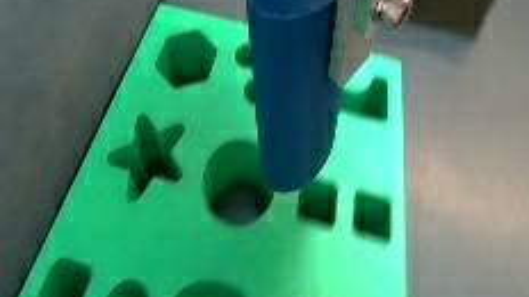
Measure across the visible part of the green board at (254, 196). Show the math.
Physical size ≈ 23.7 cm
Edges: (69, 196), (402, 196)
Size in the image = 402 − 69 = 333 px
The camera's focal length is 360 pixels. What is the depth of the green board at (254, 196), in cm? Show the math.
Distance from the camera = focal length × physical size / size in the image = 360 × 23.7 / 333 = 25.6 cm
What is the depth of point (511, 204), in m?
0.321
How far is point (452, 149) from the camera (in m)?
0.345
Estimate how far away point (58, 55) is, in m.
0.314
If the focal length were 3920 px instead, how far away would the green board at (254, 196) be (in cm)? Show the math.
Distance from the camera = focal length × physical size / size in the image = 3920 × 23.7 / 333 = 279.0 cm
